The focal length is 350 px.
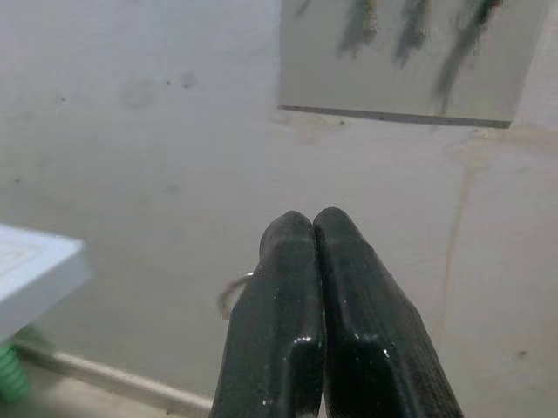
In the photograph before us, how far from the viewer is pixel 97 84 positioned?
576 mm

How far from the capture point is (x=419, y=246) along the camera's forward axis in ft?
1.671

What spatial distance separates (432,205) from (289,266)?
0.462 meters

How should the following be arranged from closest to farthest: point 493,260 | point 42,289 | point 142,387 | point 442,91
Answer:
1. point 42,289
2. point 442,91
3. point 493,260
4. point 142,387

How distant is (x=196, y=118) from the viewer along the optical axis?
54.0 cm

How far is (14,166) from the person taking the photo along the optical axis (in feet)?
2.574

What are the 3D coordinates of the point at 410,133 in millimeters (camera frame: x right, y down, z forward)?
(168, -93, 450)

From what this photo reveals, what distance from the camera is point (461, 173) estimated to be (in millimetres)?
453

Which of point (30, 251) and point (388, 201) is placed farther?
point (388, 201)

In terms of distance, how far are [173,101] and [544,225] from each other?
0.545 m

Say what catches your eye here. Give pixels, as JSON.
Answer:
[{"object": "key ring", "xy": [233, 293]}]

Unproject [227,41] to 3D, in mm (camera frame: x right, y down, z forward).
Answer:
(-70, -224, 476)

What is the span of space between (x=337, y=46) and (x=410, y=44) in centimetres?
8.5

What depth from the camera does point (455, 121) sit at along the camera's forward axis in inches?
16.86

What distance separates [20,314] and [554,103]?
1.941 ft

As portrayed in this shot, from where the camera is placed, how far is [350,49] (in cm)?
42.9

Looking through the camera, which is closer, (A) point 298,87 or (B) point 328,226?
(B) point 328,226

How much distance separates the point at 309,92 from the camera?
468mm
